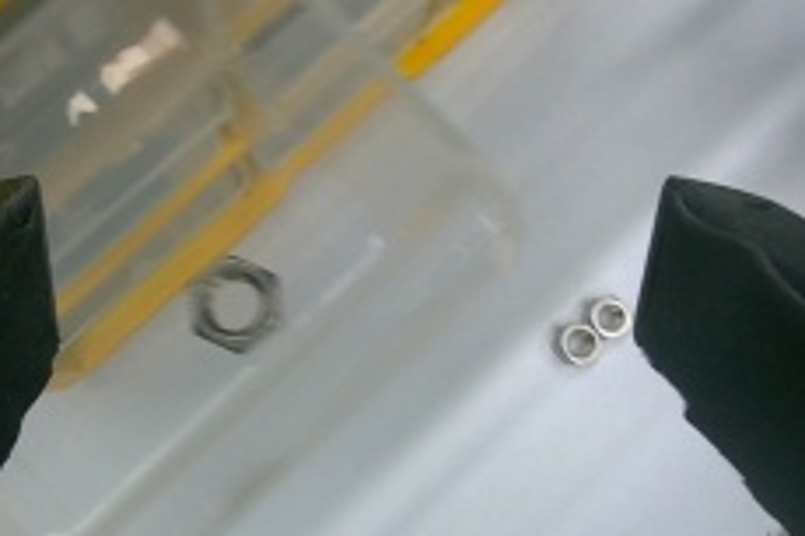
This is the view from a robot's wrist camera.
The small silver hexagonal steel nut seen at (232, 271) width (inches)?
1.9 in
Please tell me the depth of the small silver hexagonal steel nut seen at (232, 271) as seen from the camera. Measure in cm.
40.1 cm
